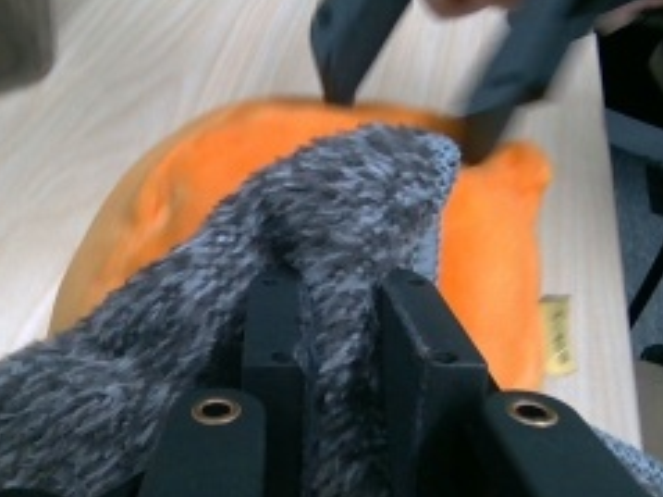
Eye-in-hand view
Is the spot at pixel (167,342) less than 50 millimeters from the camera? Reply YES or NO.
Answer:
NO.
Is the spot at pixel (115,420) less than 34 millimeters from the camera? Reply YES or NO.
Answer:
NO.
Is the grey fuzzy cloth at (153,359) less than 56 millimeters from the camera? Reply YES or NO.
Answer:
NO.
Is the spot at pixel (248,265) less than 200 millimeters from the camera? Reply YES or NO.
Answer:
YES.
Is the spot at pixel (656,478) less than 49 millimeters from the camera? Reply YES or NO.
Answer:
NO.
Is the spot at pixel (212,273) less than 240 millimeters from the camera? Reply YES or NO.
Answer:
YES.
